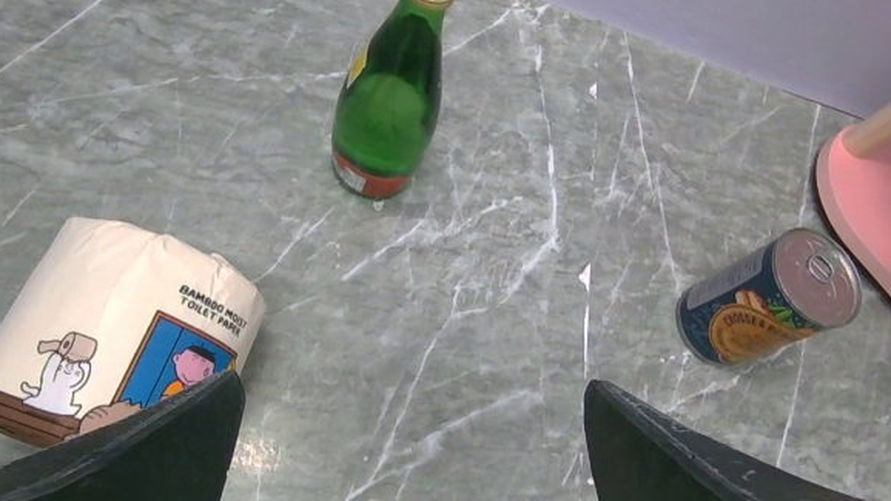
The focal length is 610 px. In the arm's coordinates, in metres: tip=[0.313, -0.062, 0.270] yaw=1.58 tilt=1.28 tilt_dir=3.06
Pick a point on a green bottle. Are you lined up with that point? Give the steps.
Green bottle: at (386, 114)
Going straight down, the gripper lands at: (302, 494)
Error right in the image ≈ 0.020 m
Error up in the image ≈ 0.218 m
Image right, in the arm's axes = (cos(yaw), sin(yaw)) = (cos(1.58), sin(1.58)) = (-0.009, 1.000)
Image up, in the arm's axes = (-sin(yaw), cos(yaw)) = (-1.000, -0.009)
Move = error right × image right + error up × image up = 0.020 × (-0.009, 1.000) + 0.218 × (-1.000, -0.009) = (-0.218, 0.018) m
New position = tip + move = (0.313, -0.062) + (-0.218, 0.018) = (0.095, -0.044) m
Distance to move = √((-0.218)² + 0.018²) = 0.219 m
Lined up (within 0.02 m)? 0.219 ≥ 0.02, so no
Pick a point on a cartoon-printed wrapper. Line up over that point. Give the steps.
Cartoon-printed wrapper: at (125, 315)
Going straight down, the gripper lands at: (302, 494)
Error right in the image ≈ -0.098 m
Error up in the image ≈ 0.065 m
Image right, in the arm's axes = (cos(yaw), sin(yaw)) = (cos(1.58), sin(1.58)) = (-0.009, 1.000)
Image up, in the arm's axes = (-sin(yaw), cos(yaw)) = (-1.000, -0.009)
Move = error right × image right + error up × image up = -0.098 × (-0.009, 1.000) + 0.065 × (-1.000, -0.009) = (-0.064, -0.099) m
New position = tip + move = (0.313, -0.062) + (-0.064, -0.099) = (0.249, -0.161) m
Distance to move = √((-0.064)² + (-0.099)²) = 0.118 m
Lined up before the move (within 0.02 m)? 0.118 ≥ 0.02, so no
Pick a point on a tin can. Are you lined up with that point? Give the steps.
Tin can: at (794, 289)
Going straight down, the gripper lands at: (302, 494)
Error right in the image ≈ 0.303 m
Error up in the image ≈ 0.135 m
Image right, in the arm's axes = (cos(yaw), sin(yaw)) = (cos(1.58), sin(1.58)) = (-0.009, 1.000)
Image up, in the arm's axes = (-sin(yaw), cos(yaw)) = (-1.000, -0.009)
Move = error right × image right + error up × image up = 0.303 × (-0.009, 1.000) + 0.135 × (-1.000, -0.009) = (-0.138, 0.302) m
New position = tip + move = (0.313, -0.062) + (-0.138, 0.302) = (0.175, 0.240) m
Distance to move = √((-0.138)² + 0.302²) = 0.332 m
Lined up (within 0.02 m)? 0.332 ≥ 0.02, so no
